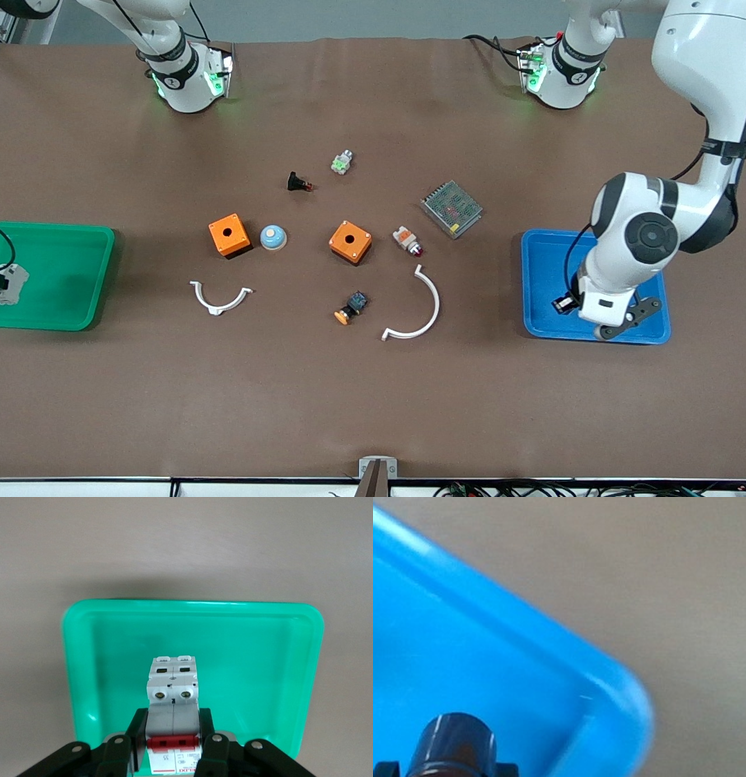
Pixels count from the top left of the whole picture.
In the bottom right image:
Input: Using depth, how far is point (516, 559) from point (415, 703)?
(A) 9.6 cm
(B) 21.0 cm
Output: A
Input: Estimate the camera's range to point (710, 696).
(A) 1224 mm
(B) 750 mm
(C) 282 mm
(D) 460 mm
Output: C
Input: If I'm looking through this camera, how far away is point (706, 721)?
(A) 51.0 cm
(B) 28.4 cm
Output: B
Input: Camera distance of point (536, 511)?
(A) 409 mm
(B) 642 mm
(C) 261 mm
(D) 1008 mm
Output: C
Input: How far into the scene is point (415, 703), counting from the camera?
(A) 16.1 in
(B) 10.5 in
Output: B
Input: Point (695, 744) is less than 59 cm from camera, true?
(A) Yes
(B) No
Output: A
